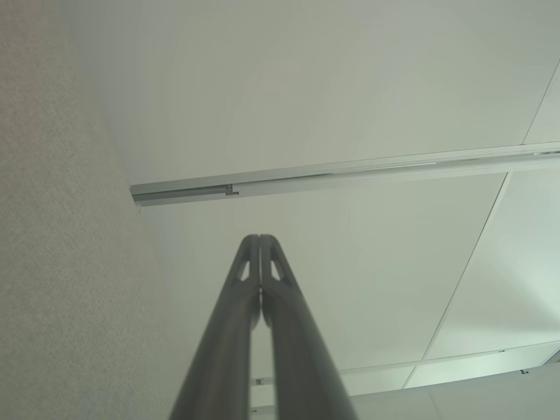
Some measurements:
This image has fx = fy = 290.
Along the viewing direction, how far away is point (415, 44)?
Looks like 23.1 inches.
i need the depth for point (421, 27)
The depth is 22.5 inches.
Is point (555, 357) at a shallower depth than point (324, 88)?
No
So is point (150, 376) further from the camera than 7 inches, would you say?
Yes
Quick check: how far is point (150, 376) from point (421, 27)?
About 29.6 inches apart.
Work out how far point (44, 383) is from the camera's viewpoint.
The camera is 6.9 inches from point (44, 383).
Estimate how far from the lens point (251, 41) is.
The depth is 21.5 inches.
Not the pixel distance, the real one: how far is point (44, 383) from point (415, 44)?
About 29.3 inches.
